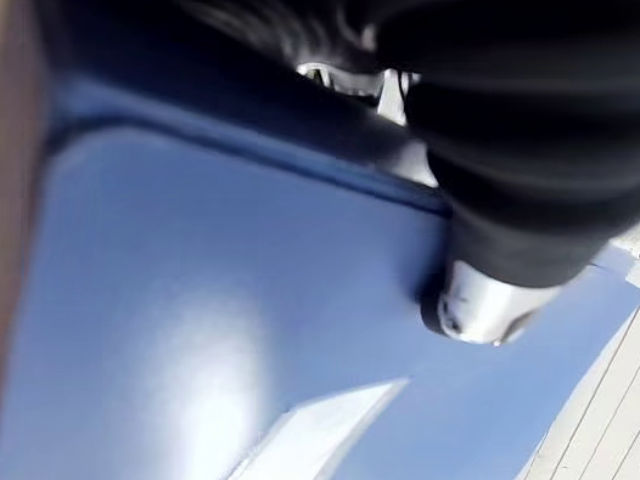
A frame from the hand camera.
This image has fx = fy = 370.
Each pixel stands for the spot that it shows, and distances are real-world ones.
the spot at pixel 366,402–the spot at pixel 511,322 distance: 48 millimetres.
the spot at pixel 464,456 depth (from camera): 161 millimetres.
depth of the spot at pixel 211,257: 63 millimetres.
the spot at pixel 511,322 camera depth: 81 millimetres.
